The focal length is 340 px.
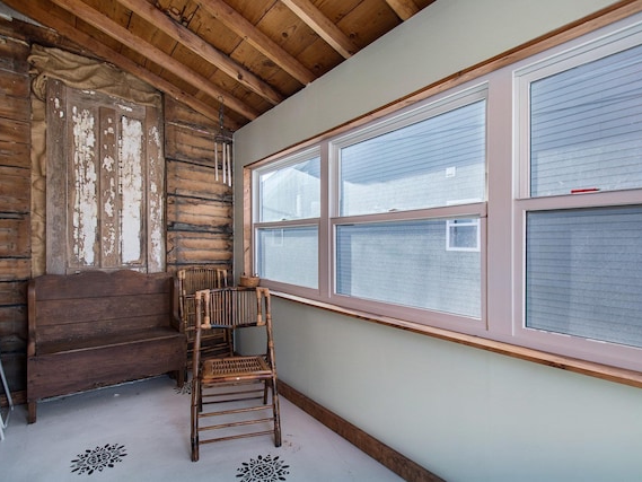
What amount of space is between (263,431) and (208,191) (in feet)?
7.53

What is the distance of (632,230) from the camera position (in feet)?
4.02

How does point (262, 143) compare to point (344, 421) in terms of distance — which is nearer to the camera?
point (344, 421)

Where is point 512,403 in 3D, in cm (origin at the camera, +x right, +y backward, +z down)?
(80, -143, 68)

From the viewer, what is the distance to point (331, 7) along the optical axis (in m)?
1.95

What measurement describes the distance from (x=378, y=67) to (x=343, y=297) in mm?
1459

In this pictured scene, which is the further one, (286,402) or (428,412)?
(286,402)

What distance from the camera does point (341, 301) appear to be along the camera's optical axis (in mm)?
2353

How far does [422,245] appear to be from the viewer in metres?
1.88

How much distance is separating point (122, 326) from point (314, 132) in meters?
2.31

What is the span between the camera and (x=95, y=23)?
235cm

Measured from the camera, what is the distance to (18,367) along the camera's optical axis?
101 inches

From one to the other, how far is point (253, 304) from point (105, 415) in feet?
4.48

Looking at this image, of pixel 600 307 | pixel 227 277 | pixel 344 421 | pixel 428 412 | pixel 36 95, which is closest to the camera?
pixel 600 307

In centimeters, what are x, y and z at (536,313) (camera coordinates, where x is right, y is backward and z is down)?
(90, -143, 30)

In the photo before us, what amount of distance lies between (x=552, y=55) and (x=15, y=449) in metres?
3.47

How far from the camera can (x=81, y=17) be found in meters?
2.31

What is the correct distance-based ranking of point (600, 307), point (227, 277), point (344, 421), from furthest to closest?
point (227, 277), point (344, 421), point (600, 307)

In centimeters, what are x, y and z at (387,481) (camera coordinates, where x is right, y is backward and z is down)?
(35, -179, 127)

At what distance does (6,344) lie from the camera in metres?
2.53

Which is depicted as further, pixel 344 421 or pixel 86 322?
pixel 86 322

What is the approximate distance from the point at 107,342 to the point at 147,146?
1755mm

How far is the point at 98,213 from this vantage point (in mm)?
2889
